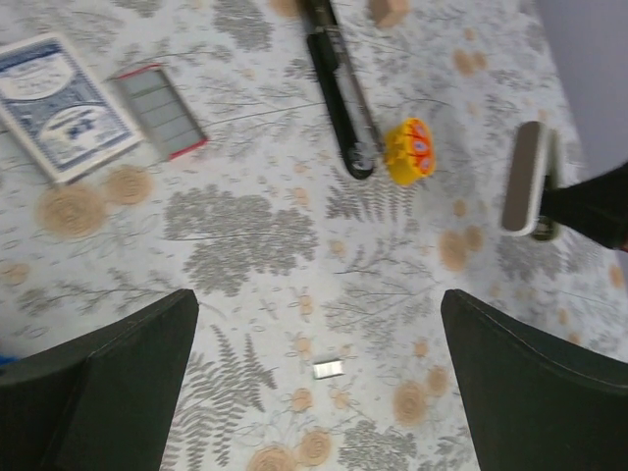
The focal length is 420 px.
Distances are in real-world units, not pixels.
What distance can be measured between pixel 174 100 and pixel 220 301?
16.1cm

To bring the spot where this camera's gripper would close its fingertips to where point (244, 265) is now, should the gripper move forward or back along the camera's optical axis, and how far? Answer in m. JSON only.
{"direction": "forward", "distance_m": 0.192}

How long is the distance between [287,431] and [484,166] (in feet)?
1.290

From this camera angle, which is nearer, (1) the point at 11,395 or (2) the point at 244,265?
(1) the point at 11,395

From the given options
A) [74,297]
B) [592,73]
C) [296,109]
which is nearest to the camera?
[74,297]

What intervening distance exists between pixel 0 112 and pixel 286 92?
222mm

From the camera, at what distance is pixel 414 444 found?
1.265ft

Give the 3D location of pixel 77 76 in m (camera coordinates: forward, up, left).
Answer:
(0.290, 0.108, 0.161)

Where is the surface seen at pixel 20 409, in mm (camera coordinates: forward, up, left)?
(64, -26, 44)

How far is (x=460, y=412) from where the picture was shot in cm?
42.2

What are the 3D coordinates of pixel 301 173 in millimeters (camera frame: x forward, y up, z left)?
(388, 57, 11)

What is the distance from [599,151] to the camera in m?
0.705

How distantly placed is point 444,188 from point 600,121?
421 millimetres

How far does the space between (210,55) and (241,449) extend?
1.052ft

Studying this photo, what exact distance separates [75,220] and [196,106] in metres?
0.131

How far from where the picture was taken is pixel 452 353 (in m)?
0.137

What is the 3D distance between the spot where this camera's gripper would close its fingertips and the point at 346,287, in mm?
240

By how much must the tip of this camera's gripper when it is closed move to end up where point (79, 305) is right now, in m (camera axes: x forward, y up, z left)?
(0.130, -0.026, 0.156)

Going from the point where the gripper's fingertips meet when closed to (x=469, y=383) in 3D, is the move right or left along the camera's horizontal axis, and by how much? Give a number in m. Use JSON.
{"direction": "right", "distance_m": 0.043}

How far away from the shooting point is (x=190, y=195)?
332mm

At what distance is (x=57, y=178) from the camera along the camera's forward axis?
27.1cm

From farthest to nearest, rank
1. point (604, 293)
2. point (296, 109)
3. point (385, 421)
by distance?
point (604, 293)
point (296, 109)
point (385, 421)

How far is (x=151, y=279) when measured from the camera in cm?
30.4

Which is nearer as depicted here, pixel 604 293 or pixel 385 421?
pixel 385 421

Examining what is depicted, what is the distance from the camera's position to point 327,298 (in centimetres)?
37.3

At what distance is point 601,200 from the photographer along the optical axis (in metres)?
0.336

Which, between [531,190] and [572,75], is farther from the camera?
[572,75]
